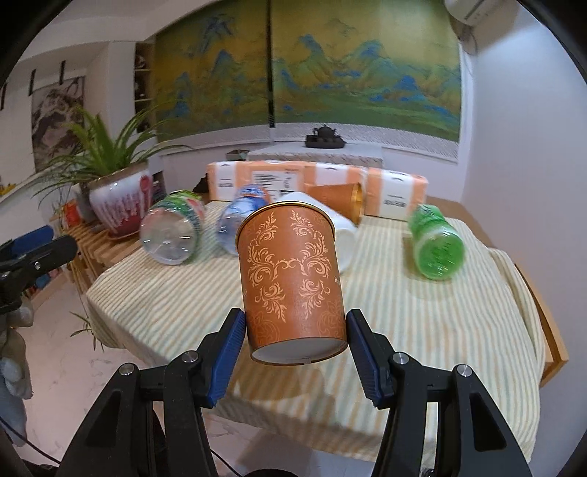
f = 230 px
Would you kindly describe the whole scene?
A black gripper holds a brownish-orange cup with a swirling pattern above a table covered with a striped cloth. Other drink containers lie on their sides on the table, with a row of orange and white boxes behind them. A potted plant stands to the left, and a large green and blue landscape painting fills much of the background.
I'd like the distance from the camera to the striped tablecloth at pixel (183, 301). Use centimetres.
22.1 centimetres
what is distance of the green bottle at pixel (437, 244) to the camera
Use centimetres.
22.0 centimetres
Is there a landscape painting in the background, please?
Yes, there is a landscape painting in the background.
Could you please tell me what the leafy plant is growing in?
A white and red pot
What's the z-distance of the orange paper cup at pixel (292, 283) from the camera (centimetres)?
10.8 centimetres
